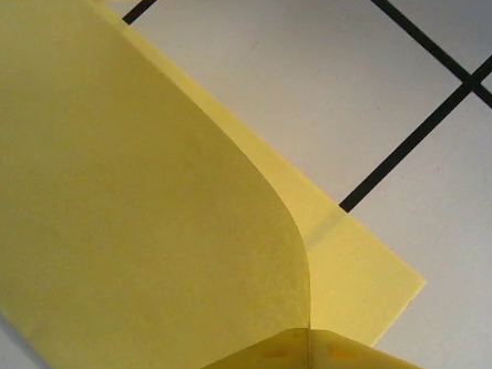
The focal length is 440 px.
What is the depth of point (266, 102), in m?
0.146
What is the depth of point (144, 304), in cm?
13.8
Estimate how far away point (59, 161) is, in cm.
14.6
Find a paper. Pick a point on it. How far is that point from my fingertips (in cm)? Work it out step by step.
Where the fingertips would meet: pixel (304, 352), depth ≈ 9.4 cm
Paper: pixel (126, 234), depth ≈ 14.2 cm
Forward = object depth - fingertip depth = 14.2 - 9.4 = 4.8 cm
Right of the fingertips ≈ -5.7 cm
Down from the fingertips ≈ -2.1 cm
Straight-line distance = √(forward² + right² + down²) = √(4.8² + (-5.7)² + (-2.1)²) = 7.7 cm
